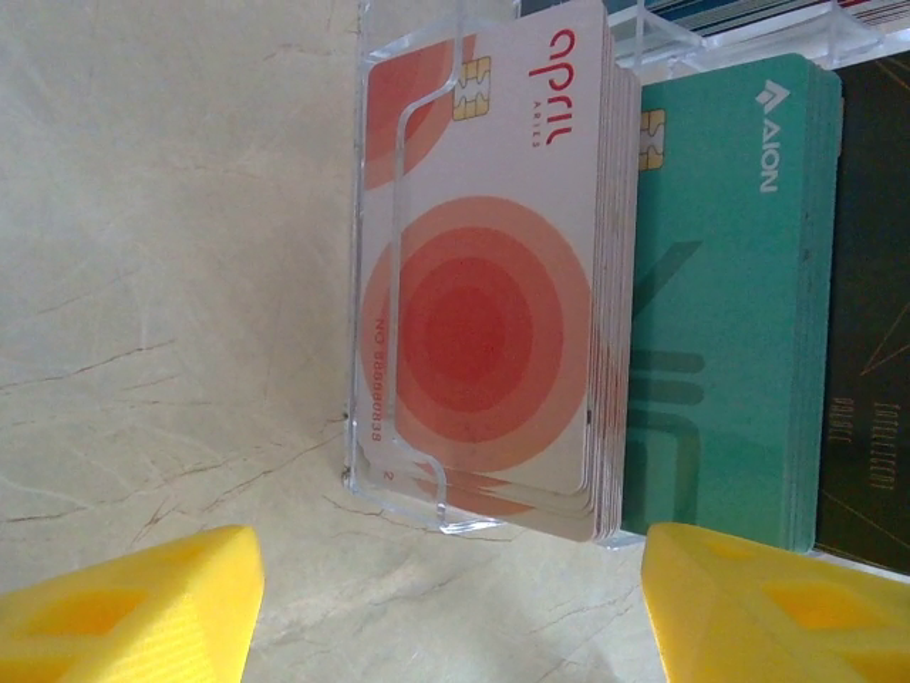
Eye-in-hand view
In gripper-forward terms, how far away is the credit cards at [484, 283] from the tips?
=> Projected onto the approach axis, the distance from the fingertips to the credit cards at [484, 283] comes to 3.2 cm.
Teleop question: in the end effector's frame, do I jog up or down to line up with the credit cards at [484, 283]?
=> For pointing at the credit cards at [484, 283], the required vertical shift in gripper coordinates is up.
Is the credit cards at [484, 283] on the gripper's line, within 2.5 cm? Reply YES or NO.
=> NO.
